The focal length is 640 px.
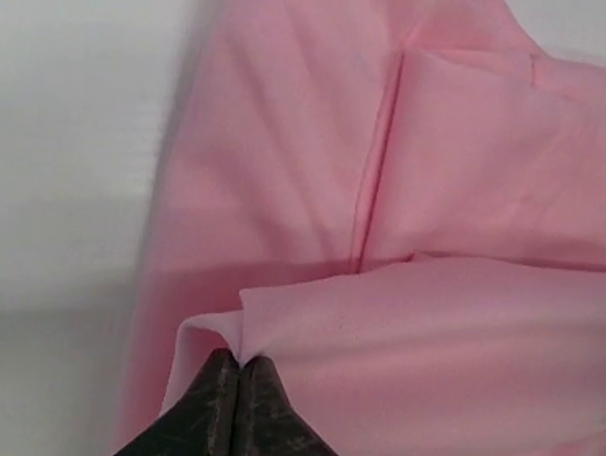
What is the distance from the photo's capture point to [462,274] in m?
0.199

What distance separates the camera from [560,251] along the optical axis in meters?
0.227

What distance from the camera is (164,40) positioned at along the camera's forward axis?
0.175 metres

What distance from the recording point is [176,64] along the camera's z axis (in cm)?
17.7

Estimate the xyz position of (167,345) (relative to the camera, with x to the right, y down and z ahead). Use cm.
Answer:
(-3.9, 3.3, 17.9)

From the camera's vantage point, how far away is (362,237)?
7.79 inches

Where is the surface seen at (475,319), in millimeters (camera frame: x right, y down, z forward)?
(52, 28, 194)

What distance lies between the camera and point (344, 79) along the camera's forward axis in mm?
190

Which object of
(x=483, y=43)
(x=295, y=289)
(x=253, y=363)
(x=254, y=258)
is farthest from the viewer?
(x=483, y=43)

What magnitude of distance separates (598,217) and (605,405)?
0.223ft

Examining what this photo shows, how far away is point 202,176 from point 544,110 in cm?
11.4

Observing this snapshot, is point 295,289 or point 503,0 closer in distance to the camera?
point 295,289

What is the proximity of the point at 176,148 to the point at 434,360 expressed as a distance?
0.097 meters

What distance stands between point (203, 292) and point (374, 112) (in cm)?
7.3

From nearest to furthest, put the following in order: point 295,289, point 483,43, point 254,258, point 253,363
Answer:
point 253,363 → point 295,289 → point 254,258 → point 483,43

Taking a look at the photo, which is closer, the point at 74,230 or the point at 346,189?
the point at 74,230

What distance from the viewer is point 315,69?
0.187 metres

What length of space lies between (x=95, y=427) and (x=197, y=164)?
3.18 inches

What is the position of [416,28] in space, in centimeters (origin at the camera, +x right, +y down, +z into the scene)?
(3.4, -5.9, 19.9)

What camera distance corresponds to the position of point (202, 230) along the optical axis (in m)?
0.182

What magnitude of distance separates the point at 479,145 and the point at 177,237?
98mm

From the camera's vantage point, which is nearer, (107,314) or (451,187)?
(107,314)

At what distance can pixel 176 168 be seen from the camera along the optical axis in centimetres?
17.8
